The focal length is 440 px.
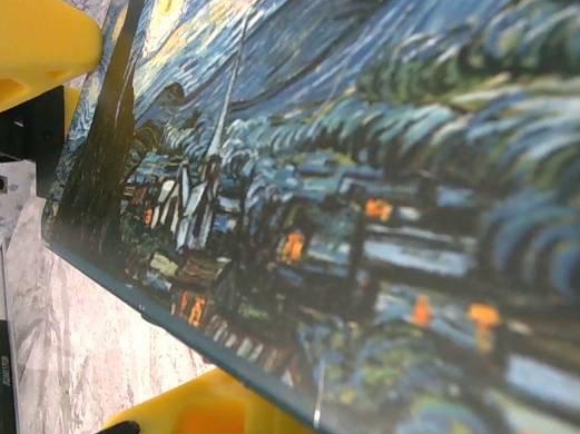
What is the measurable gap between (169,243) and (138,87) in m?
0.05

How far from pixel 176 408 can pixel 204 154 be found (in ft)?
0.13

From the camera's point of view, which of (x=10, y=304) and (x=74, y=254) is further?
(x=10, y=304)

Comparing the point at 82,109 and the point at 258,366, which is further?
the point at 82,109

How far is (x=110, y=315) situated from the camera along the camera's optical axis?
0.26m

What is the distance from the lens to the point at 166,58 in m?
0.09

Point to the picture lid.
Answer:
(379, 164)

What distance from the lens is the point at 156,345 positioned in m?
0.21

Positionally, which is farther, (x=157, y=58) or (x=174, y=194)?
(x=157, y=58)

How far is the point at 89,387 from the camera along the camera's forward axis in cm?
25.4

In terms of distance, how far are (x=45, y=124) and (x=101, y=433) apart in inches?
8.03

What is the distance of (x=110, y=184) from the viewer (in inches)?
3.57

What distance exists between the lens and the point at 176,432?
0.06 m

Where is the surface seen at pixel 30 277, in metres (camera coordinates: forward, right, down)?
(0.438, -0.270, 0.063)

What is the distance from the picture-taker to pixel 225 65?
0.214ft

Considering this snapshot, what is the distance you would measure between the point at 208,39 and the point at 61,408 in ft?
0.96

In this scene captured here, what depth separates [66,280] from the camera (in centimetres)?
34.3

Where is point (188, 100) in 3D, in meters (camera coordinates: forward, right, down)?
(0.072, -0.017, -0.020)
